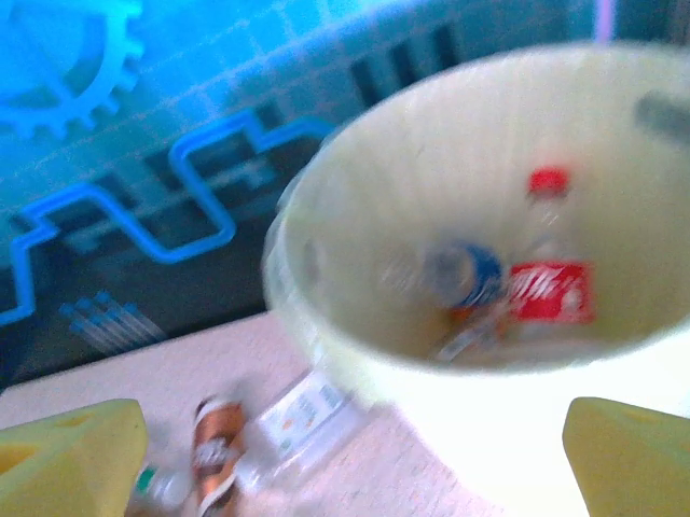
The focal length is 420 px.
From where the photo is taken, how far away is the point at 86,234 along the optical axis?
56.1cm

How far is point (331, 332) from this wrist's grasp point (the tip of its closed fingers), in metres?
0.108

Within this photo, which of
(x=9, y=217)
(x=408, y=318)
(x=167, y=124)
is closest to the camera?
(x=408, y=318)

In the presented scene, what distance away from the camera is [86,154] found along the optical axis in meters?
0.482

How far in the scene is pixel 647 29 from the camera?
1.342 feet

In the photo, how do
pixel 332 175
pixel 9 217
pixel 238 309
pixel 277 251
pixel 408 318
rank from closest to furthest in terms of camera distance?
1. pixel 277 251
2. pixel 332 175
3. pixel 408 318
4. pixel 9 217
5. pixel 238 309

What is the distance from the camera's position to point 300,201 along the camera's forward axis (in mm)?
296

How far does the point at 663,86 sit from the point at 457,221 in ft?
0.629

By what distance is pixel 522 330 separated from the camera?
0.328m

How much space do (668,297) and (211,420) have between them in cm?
45.9

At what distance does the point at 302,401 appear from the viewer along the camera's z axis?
0.475 m

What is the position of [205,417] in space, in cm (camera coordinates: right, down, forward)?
(-16.7, 18.3, 49.6)

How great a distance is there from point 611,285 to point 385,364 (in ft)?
0.839

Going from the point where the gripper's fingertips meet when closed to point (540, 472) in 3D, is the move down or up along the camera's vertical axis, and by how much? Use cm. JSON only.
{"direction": "down", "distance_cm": 9.2}

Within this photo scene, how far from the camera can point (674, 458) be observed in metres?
0.064

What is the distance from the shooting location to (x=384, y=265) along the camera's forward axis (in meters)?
0.387

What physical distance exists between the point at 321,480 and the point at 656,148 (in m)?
0.431

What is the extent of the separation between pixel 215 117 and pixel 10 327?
542mm

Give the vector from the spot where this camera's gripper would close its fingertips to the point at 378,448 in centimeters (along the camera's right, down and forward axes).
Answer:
(3.4, 16.8, 36.6)

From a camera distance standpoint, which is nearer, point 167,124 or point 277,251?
point 277,251

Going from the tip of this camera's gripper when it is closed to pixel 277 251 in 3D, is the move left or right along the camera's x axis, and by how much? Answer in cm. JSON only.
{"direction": "left", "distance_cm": 4.4}

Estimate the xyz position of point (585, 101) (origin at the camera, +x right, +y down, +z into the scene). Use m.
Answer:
(0.171, -0.115, 0.298)

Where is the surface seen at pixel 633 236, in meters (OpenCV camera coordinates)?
(0.214, -0.020, 0.312)

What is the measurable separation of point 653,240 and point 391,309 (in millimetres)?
205

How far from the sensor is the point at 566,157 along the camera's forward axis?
0.337 metres

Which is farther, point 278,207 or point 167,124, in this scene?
point 278,207

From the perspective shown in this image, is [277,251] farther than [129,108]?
No
